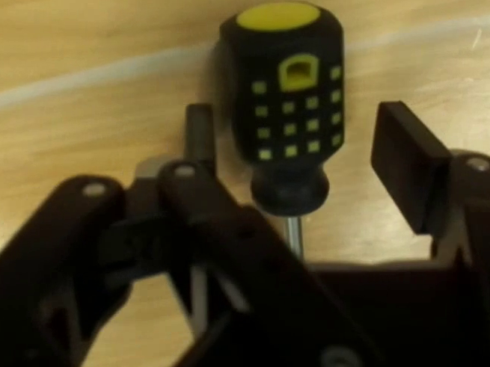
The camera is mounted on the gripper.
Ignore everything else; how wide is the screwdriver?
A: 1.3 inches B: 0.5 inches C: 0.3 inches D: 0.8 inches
A
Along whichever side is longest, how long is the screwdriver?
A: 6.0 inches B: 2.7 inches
B
